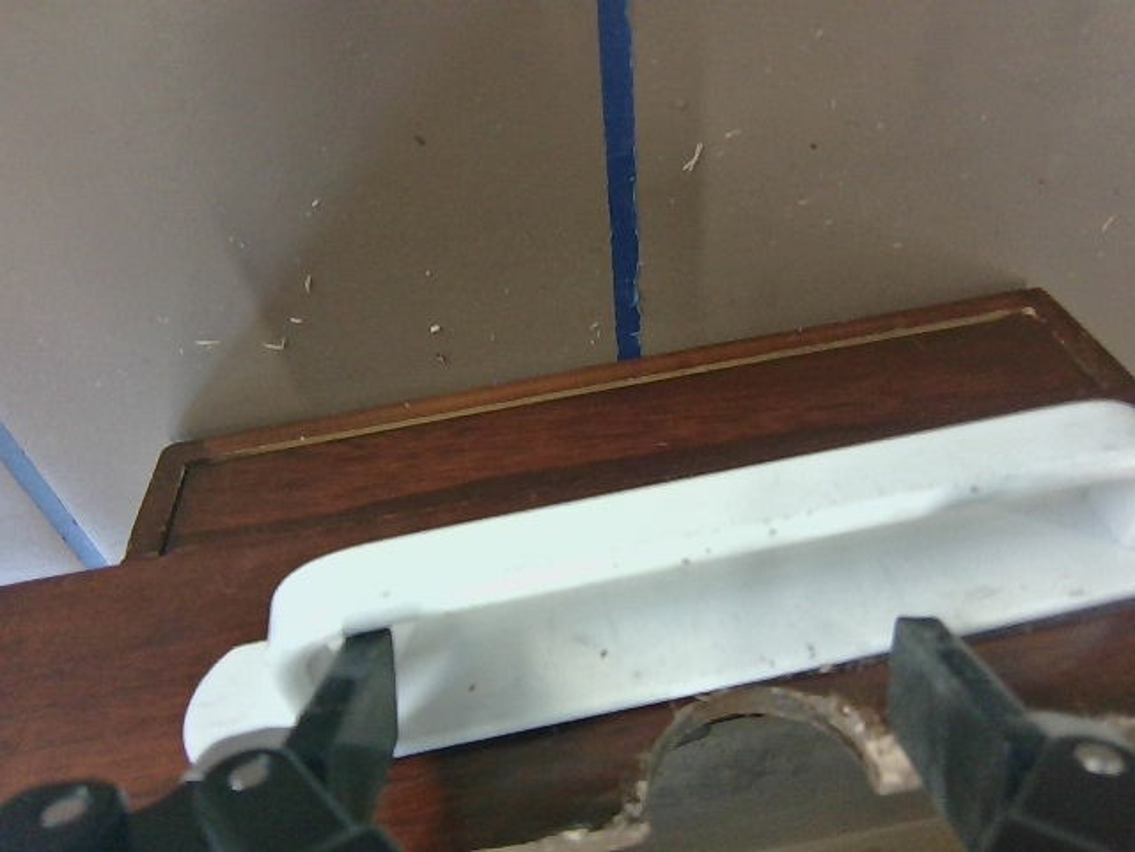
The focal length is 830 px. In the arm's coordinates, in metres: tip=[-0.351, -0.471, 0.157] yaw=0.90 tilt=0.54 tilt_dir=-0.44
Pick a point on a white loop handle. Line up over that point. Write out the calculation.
White loop handle: pixel (710, 586)
Spot straight below the gripper: (633, 589)
Gap right in the image ≈ 0.017 m
Gap up in the image ≈ -0.005 m
Image right, in the arm's axes = (cos(yaw), sin(yaw)) = (cos(0.90), sin(0.90)) = (0.622, 0.783)
Image up, in the arm's axes = (-sin(yaw), cos(yaw)) = (-0.783, 0.622)
Move = gap right × image right + gap up × image up = 0.017 × (0.622, 0.783) + (-0.005) × (-0.783, 0.622) = (0.014, 0.010) m
Target = tip + move = (-0.351, -0.471) + (0.014, 0.010) = (-0.337, -0.461) m
Distance to move = √(0.014² + 0.010²) = 0.017 m
Lined up to begin with (within 0.02 m)? 0.017 < 0.02, so yes
